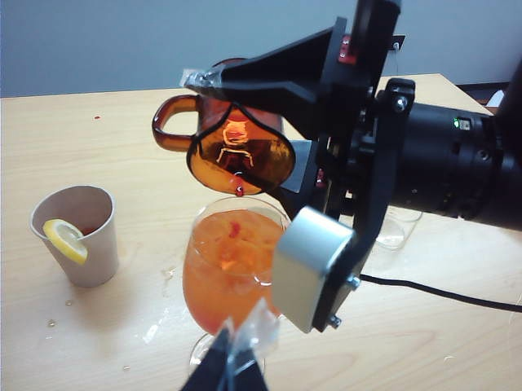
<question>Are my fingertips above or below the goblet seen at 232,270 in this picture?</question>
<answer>below</answer>
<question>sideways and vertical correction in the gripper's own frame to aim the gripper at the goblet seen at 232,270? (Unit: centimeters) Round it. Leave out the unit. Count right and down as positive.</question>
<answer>(-1, 7)</answer>
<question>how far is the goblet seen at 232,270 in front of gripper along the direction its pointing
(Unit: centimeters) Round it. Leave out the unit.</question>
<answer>11</answer>
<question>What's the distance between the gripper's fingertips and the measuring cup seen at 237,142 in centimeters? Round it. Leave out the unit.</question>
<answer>13</answer>
